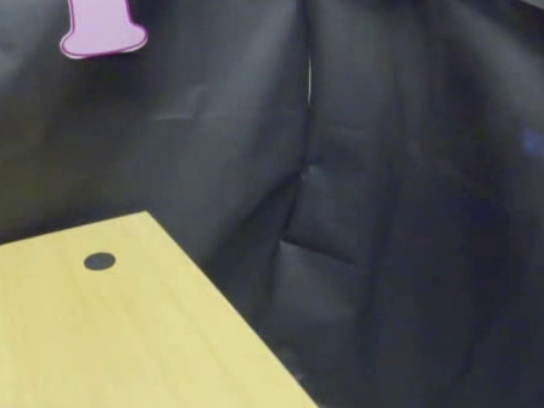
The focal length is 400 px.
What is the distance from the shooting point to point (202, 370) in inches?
16.28

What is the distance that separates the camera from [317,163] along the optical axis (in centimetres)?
95.0

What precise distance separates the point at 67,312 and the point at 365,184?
2.302ft

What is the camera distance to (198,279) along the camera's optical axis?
1.928 feet

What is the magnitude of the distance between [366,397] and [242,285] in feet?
1.800

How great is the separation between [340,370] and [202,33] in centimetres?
104.6

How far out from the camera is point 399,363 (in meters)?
0.960

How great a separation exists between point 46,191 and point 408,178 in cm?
75.3

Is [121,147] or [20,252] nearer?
[20,252]

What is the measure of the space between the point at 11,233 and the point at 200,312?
0.439 meters

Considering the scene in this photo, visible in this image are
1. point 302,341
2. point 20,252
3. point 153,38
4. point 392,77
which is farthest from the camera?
point 302,341

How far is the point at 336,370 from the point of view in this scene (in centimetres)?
108.4

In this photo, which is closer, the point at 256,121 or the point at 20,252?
the point at 20,252

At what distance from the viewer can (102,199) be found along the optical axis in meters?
0.734

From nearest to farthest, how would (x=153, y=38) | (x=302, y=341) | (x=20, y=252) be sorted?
(x=20, y=252) → (x=153, y=38) → (x=302, y=341)

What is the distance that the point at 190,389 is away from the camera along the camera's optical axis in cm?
38.5

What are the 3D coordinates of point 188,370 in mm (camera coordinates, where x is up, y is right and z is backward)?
(-220, -88, -410)

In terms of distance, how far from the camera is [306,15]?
81.1 centimetres

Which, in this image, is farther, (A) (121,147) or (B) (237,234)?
(B) (237,234)

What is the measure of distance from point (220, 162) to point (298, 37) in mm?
389

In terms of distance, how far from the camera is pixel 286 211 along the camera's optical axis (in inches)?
40.17

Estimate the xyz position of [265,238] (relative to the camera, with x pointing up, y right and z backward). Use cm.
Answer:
(-10.0, -1.6, -102.9)

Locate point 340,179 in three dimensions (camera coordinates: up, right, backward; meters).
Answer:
(0.069, 0.167, -0.930)
